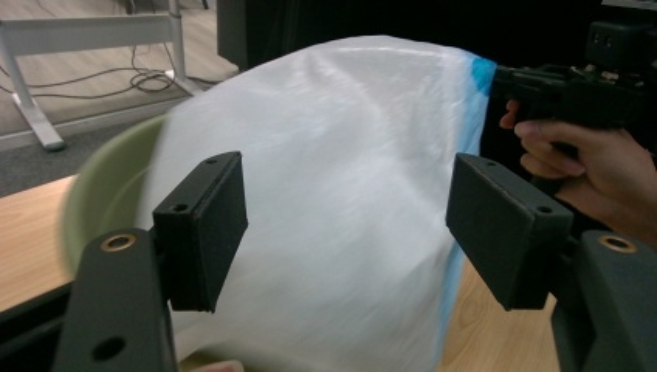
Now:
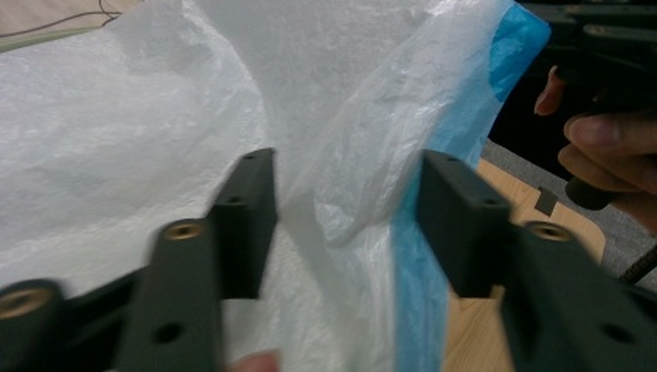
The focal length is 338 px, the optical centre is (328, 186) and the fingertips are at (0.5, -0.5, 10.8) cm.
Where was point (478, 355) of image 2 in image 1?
[475, 365]
